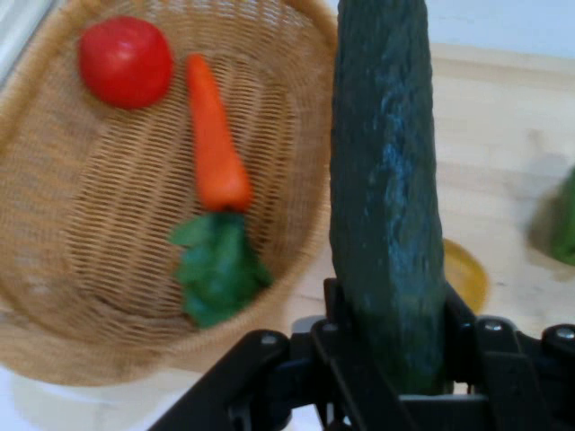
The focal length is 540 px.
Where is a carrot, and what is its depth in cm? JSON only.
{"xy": [222, 180], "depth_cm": 41.2}
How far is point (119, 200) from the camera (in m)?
0.452
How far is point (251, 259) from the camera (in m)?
0.403
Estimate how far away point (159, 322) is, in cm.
40.0
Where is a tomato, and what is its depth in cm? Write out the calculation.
Position in the image: (124, 54)
Endpoints: (79, 62), (172, 62)
Size in pixels = 172 - 79 = 93 px
Physical size: about 7.6 cm
Distance from the camera = focal length * physical size / size in pixels = 540 * 7.6 / 93 = 44.1 cm
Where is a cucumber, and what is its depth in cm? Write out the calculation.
Position in the image: (386, 235)
Endpoints: (331, 201), (435, 193)
Size in pixels = sqrt((435 - 331)^2 + (201 - 193)^2) = 104 px
Physical size: about 3.0 cm
Distance from the camera = focal length * physical size / size in pixels = 540 * 3.0 / 104 = 15.6 cm
